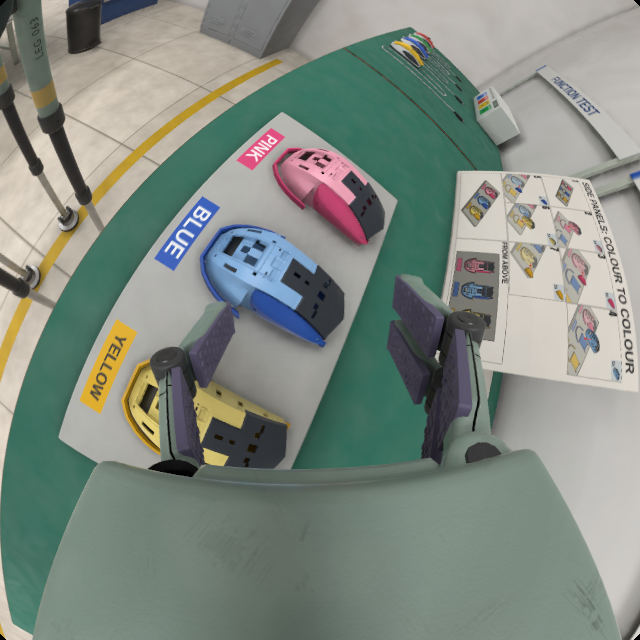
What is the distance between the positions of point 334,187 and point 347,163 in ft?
0.123

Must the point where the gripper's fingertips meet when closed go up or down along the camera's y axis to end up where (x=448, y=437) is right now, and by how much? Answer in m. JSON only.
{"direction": "down", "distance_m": 0.024}

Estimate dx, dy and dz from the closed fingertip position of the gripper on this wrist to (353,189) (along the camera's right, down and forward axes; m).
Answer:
(0.036, -0.127, 0.105)

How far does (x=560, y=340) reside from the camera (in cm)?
23.8

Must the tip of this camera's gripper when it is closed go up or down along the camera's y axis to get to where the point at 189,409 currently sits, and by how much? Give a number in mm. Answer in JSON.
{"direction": "down", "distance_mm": 25}

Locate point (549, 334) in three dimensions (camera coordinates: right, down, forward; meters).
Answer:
(0.285, 0.018, 0.250)

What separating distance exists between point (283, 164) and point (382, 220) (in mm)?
119

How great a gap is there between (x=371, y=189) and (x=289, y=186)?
0.084m

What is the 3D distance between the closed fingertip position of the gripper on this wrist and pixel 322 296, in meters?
0.114

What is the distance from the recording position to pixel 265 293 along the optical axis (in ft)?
0.620

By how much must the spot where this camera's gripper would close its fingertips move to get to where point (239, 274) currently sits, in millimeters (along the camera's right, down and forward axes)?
(-53, -35, 53)

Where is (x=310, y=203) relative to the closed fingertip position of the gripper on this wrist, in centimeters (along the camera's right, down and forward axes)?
(-0.6, -11.9, 12.1)

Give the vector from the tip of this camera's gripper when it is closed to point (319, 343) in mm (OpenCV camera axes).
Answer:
(3, 17, 96)

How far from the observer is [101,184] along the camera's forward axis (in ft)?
2.506

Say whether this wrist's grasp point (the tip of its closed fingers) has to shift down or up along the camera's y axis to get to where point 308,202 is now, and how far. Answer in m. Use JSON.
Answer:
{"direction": "up", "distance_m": 0.120}

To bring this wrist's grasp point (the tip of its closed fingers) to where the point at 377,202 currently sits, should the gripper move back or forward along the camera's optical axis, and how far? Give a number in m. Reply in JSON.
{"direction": "forward", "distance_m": 0.129}

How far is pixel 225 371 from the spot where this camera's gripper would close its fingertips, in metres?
0.103

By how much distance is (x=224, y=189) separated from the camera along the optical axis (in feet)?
0.702

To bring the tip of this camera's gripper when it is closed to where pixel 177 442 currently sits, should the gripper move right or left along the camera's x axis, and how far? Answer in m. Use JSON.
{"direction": "left", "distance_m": 0.033}

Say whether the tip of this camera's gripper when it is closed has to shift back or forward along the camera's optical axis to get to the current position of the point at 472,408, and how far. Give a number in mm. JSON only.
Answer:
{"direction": "back", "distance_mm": 77}
